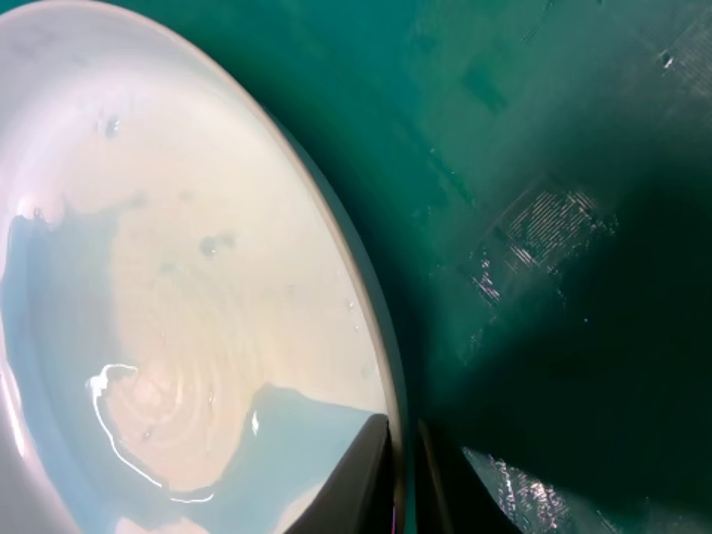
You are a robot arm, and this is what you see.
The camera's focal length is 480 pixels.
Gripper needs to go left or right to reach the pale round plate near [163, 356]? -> Left
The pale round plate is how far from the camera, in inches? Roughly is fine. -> About 5 inches
